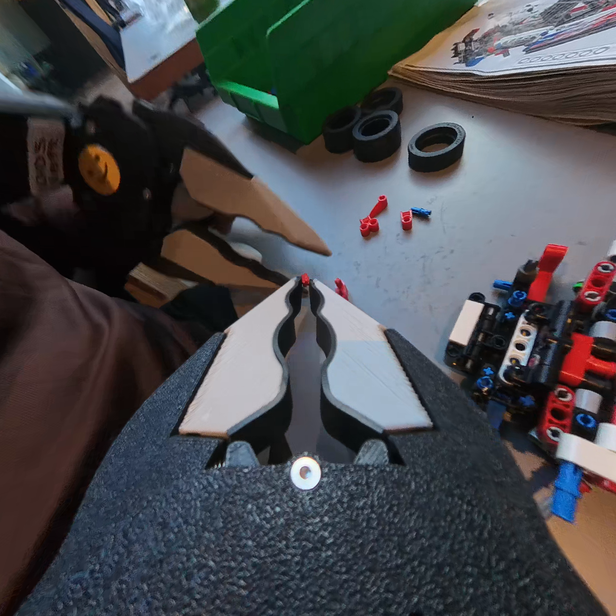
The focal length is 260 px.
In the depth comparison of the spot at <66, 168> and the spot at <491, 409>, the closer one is the spot at <491, 409>.
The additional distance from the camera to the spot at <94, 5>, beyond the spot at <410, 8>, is 304 centimeters.
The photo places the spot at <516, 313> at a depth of 13 centimeters.
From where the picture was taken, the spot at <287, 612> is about 4 centimeters away.
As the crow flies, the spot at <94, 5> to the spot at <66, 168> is 557 centimeters.
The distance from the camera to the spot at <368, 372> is 8 centimeters.
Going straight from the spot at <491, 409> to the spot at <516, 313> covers 5 centimeters.
